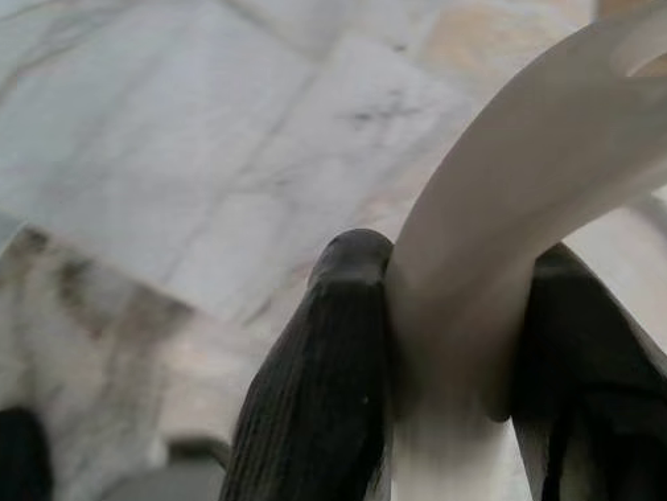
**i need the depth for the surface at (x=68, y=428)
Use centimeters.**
63.3

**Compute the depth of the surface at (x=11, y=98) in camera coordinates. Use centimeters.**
67.2

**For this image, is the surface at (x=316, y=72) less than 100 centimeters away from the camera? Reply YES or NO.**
YES.

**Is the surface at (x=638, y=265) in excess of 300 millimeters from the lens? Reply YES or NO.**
YES.

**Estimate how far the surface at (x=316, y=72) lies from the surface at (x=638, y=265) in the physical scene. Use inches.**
19.8

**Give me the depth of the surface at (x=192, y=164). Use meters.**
0.671

